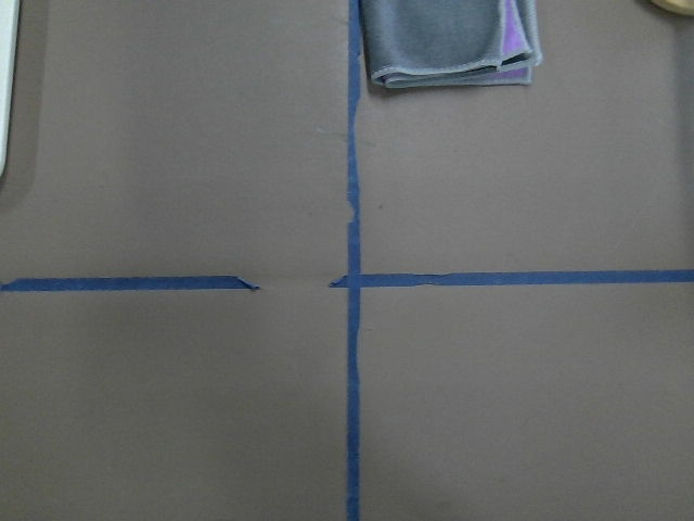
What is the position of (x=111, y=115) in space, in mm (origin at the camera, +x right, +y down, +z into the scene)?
(-185, -112, 391)

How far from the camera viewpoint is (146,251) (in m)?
0.387

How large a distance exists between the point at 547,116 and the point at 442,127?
0.278 ft

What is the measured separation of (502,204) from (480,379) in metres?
0.138

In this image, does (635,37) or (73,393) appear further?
(635,37)

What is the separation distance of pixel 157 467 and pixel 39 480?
8.9 cm

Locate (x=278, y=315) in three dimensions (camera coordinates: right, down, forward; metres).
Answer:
(-0.054, 0.044, 0.388)

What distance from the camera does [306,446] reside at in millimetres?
383

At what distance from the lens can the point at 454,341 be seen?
39.1 centimetres

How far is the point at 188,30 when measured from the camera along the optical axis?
15.59 inches

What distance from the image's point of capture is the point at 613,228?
39.9 cm

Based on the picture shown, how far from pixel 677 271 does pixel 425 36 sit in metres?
0.273

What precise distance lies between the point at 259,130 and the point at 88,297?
18.4 centimetres

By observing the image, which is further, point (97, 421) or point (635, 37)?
point (635, 37)

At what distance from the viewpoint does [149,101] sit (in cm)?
39.2

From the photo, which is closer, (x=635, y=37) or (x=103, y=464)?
(x=103, y=464)

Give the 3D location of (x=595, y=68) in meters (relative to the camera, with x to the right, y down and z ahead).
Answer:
(0.200, -0.154, 0.405)

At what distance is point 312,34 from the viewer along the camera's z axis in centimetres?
39.9

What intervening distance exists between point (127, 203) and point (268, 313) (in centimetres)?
13.8

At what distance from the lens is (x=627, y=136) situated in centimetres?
40.3

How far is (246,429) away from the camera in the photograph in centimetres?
38.3
